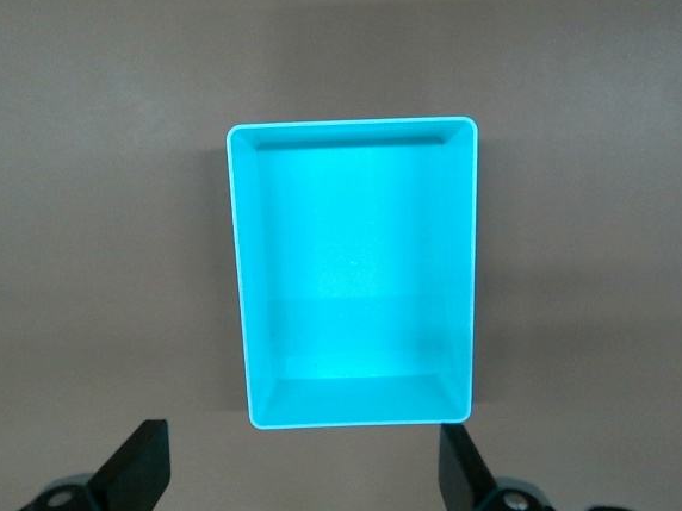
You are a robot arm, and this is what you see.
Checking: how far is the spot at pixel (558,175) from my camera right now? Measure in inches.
Its depth is about 21.5 inches.
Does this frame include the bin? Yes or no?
Yes
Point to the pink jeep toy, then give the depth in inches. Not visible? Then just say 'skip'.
skip
